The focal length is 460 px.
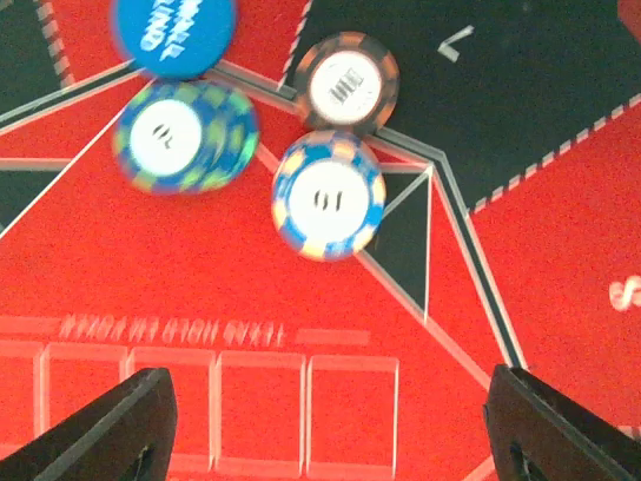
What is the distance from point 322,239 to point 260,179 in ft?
0.120

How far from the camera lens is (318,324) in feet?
0.603

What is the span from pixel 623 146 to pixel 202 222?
16.5cm

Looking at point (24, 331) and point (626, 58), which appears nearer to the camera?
point (626, 58)

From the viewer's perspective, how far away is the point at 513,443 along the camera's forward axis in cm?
8.4

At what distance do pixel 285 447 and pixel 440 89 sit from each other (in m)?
0.155

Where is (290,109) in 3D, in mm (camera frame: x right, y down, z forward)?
(-12, -52, 179)

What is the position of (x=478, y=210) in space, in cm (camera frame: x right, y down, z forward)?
(6.1, -1.2, 17.6)

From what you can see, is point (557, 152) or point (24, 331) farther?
point (24, 331)

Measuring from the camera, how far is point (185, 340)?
0.617 ft

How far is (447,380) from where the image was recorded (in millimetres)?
181

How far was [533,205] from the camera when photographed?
0.174 m

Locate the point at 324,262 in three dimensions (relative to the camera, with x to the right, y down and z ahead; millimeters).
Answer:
(2, 8, 182)

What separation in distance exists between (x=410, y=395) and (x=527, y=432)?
0.358ft

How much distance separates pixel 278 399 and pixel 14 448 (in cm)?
11.6

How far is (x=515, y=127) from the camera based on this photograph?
0.173m

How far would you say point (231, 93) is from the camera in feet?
0.583

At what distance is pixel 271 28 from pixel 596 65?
12.5 cm

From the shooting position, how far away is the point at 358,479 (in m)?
0.187

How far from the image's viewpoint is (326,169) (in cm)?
16.4
